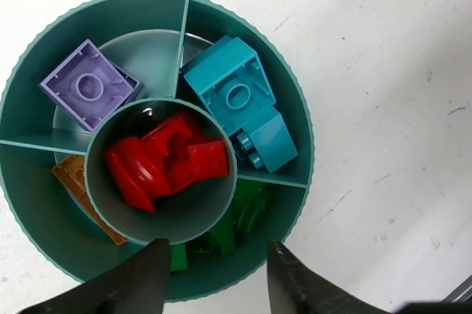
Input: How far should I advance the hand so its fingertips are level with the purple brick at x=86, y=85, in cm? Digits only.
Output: 7.5
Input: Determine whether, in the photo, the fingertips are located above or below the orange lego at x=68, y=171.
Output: below
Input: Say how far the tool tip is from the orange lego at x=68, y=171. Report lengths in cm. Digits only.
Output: 12.0
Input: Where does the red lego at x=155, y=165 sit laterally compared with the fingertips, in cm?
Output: left by 3.0
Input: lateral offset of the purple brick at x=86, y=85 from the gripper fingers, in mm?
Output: left by 66
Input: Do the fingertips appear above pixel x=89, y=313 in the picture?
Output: yes
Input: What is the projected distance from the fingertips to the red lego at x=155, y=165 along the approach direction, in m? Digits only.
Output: 0.042
